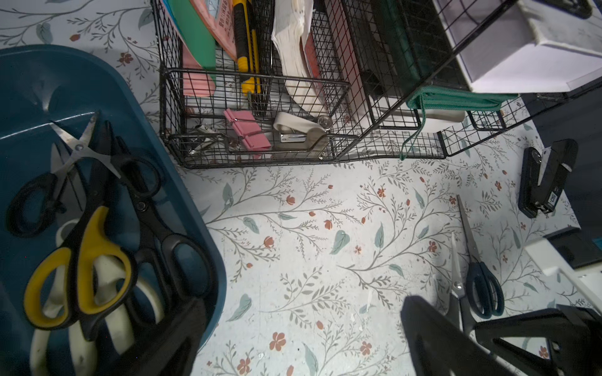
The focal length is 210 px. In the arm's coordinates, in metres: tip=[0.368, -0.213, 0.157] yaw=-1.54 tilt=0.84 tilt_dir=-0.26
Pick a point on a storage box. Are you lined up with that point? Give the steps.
Storage box: at (538, 51)
Spot straight below the gripper: (259, 282)
Gap right in the picture ~ 0.157 m
Gap up in the picture ~ 0.146 m
Picture right, in the arm's axes = (cos(yaw), sin(yaw)) = (cos(-1.54), sin(-1.54)) = (0.031, -1.000)
Picture up, in the arm's axes = (-sin(yaw), cos(yaw)) = (1.000, 0.031)
Move = gap right * picture right + gap up * picture up = 0.157 * (0.031, -1.000) + 0.146 * (1.000, 0.031) = (0.151, -0.152) m
New position = tip + move = (0.368, -0.213) + (0.151, -0.152) = (0.519, -0.365) m
Length of the move = sqrt(0.151**2 + (-0.152)**2) = 0.214 m
Lined up (within 0.02 m)? 0.214 >= 0.02, so no
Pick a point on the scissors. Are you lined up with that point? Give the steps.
Scissors: at (481, 281)
Spot straight below the gripper: (259, 282)
Gap right in the picture ~ 0.313 m
Gap up in the picture ~ -0.006 m
Picture right, in the arm's axes = (cos(yaw), sin(yaw)) = (cos(-1.54), sin(-1.54)) = (0.031, -1.000)
Picture up, in the arm's axes = (-sin(yaw), cos(yaw)) = (1.000, 0.031)
Move = gap right * picture right + gap up * picture up = 0.313 * (0.031, -1.000) + (-0.006) * (1.000, 0.031) = (0.004, -0.313) m
New position = tip + move = (0.368, -0.213) + (0.004, -0.313) = (0.372, -0.526) m
Length of the move = sqrt(0.004**2 + (-0.313)**2) = 0.313 m
Lined up (within 0.02 m)? 0.313 >= 0.02, so no
